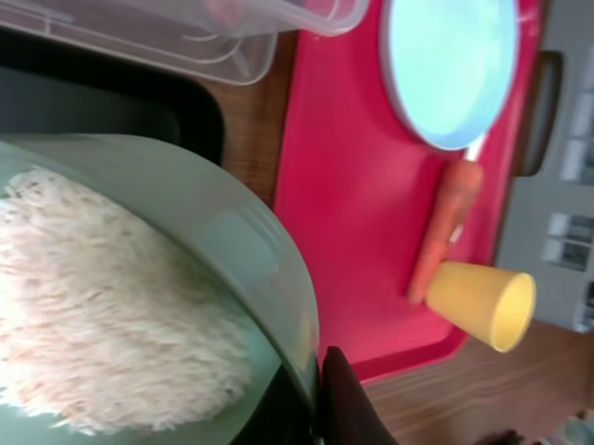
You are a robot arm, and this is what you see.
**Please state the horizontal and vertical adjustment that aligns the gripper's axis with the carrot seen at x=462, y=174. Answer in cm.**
Right by 13.1 centimeters, then down by 4.9 centimeters

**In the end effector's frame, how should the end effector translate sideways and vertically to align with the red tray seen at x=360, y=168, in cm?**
Right by 3.4 centimeters, then down by 3.3 centimeters

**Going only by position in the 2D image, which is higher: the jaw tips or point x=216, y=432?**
The jaw tips

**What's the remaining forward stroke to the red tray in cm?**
Approximately 24.7 centimeters

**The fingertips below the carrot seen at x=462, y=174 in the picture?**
Yes

